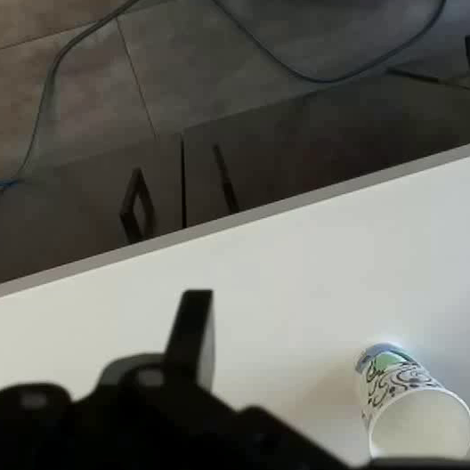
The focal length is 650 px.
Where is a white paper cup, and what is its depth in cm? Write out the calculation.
Location: (416, 416)
Endpoints: (358, 401), (463, 401)
Apparent size = 463 − 358 = 105 px
Physical size ≈ 8.7 cm
Distance from the camera = focal length × physical size ÷ apparent size = 650 × 8.7 ÷ 105 = 53.9 cm
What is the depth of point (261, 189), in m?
1.12
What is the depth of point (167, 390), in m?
0.11
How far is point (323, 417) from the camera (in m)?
0.64
